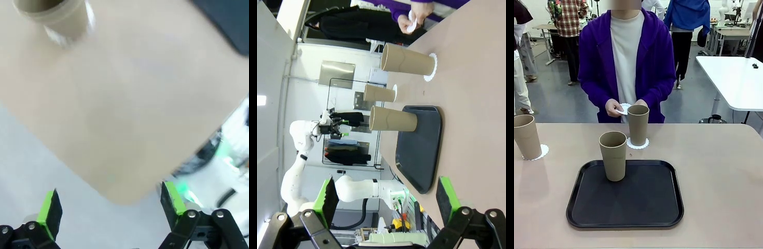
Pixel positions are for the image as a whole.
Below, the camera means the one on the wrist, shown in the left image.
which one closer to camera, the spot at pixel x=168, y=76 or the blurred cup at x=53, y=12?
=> the blurred cup at x=53, y=12
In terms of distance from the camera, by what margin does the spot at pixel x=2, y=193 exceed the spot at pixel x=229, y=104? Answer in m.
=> ~0.707 m
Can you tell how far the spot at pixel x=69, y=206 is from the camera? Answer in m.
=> ~1.124 m
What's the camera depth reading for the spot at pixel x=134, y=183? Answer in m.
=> ~0.387 m
